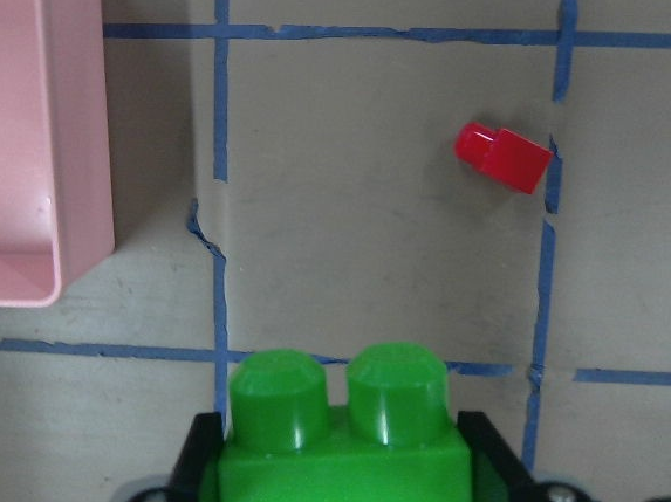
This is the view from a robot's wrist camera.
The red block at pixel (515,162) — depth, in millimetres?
349mm

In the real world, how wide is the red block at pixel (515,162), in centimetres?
3.0cm

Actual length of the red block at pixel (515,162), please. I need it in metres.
0.059m

